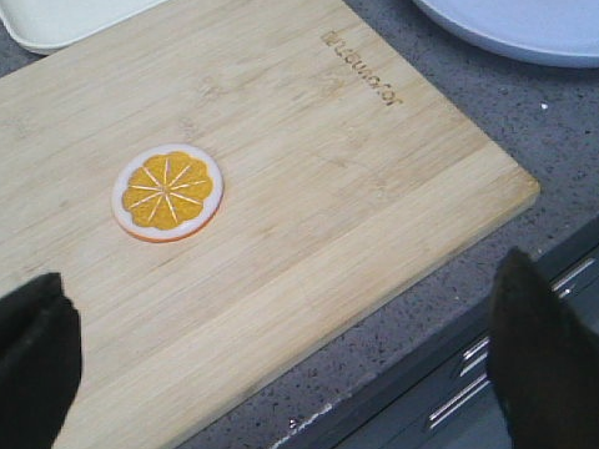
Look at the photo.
In this photo, does pixel (217, 82) lie less than 11 inches from the point the shot was taken from?
A. Yes B. No
B
From the camera, how far is pixel (513, 117)?
A. 3.1 inches B. 6.5 inches C. 28.0 inches D. 13.5 inches
D
Guess how far pixel (391, 165) is from the lens.
A. 3.1 inches B. 25.6 inches C. 6.2 inches D. 12.6 inches
D
